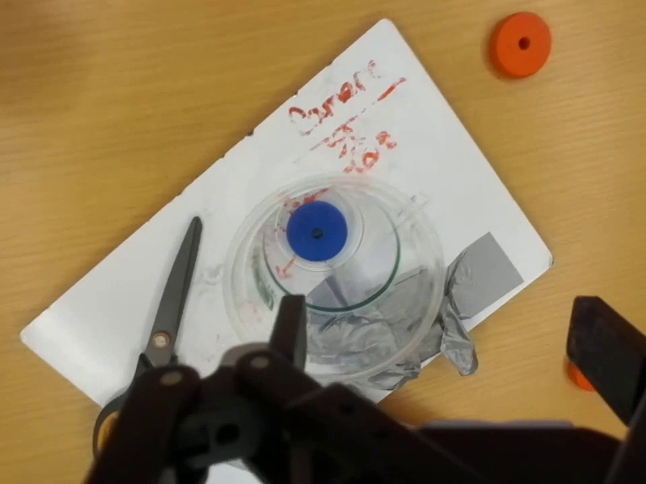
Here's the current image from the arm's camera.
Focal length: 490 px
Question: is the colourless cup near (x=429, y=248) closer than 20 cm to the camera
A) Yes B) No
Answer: B)

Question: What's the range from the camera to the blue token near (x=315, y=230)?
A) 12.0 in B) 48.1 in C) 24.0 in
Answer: A)

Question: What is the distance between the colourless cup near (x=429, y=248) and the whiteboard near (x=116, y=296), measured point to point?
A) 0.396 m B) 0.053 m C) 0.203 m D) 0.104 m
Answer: C)

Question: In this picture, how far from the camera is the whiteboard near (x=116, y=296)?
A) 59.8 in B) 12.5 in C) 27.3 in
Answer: B)

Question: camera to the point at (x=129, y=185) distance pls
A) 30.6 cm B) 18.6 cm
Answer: A)

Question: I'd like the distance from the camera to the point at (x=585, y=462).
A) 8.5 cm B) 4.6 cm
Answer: A)

